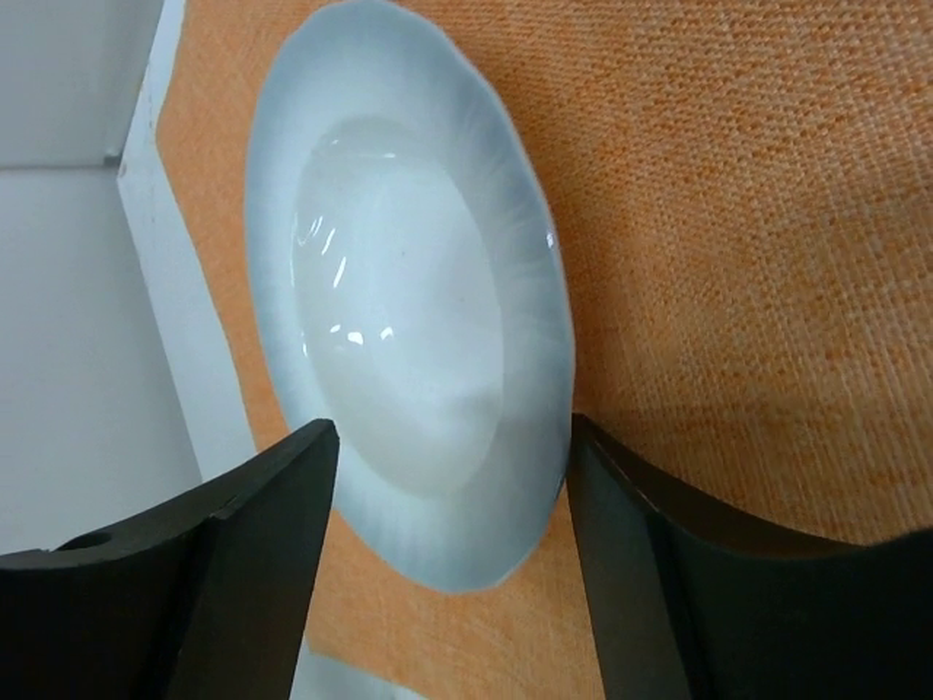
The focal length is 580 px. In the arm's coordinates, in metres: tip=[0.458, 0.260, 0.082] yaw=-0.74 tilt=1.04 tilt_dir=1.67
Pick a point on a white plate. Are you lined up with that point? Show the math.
White plate: at (414, 314)
Going straight down, the gripper lands at: (539, 401)
Offset right in the image ≈ -0.062 m
Offset up in the image ≈ 0.017 m
Image right, in the arm's axes = (cos(yaw), sin(yaw)) = (cos(-0.74), sin(-0.74)) = (0.738, -0.674)
Image up, in the arm's axes = (-sin(yaw), cos(yaw)) = (0.674, 0.738)
Move = offset right × image right + offset up × image up = -0.062 × (0.738, -0.674) + 0.017 × (0.674, 0.738) = (-0.034, 0.054) m
Target = tip + move = (0.458, 0.260) + (-0.034, 0.054) = (0.424, 0.314) m
Distance to move = √((-0.034)² + 0.054²) = 0.064 m
Lined up (within 0.02 m)? 0.064 ≥ 0.02, so no
